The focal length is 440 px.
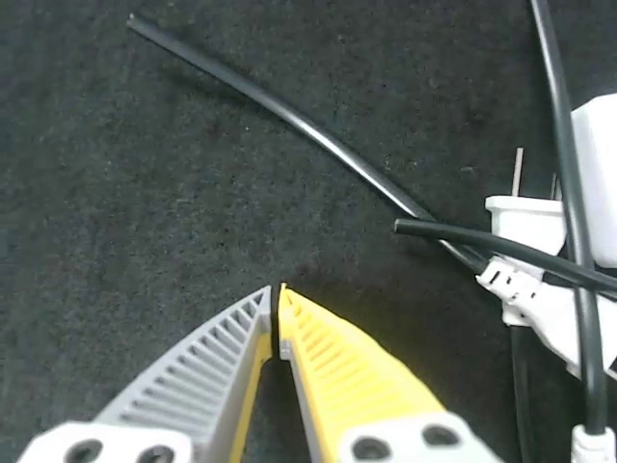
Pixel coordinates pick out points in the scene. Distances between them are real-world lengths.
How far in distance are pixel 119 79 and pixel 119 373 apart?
3.72 inches

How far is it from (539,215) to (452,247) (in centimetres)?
2.6

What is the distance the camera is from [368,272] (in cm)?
13.9

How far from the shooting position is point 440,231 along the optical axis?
0.127 m

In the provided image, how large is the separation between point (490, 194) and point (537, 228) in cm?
1.9

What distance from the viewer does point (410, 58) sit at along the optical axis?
14.6 centimetres

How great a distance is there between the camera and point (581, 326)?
0.116 m

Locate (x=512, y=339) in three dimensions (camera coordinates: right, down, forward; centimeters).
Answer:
(6.7, 3.5, 13.7)

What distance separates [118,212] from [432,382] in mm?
113

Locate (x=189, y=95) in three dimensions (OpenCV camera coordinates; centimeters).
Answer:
(-3.6, -4.3, 14.5)

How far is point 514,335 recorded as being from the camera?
137 millimetres

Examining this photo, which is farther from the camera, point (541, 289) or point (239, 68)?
point (239, 68)

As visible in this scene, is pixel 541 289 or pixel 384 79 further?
pixel 384 79

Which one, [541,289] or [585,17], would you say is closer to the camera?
[541,289]

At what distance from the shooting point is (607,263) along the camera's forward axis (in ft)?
0.423

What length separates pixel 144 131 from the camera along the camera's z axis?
0.472ft

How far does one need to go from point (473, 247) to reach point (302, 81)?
0.249ft

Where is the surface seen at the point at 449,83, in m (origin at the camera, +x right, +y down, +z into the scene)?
(0.050, -0.047, 0.145)

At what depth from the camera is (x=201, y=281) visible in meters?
0.139

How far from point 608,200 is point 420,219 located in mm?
51

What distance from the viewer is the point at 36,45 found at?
14.7 cm
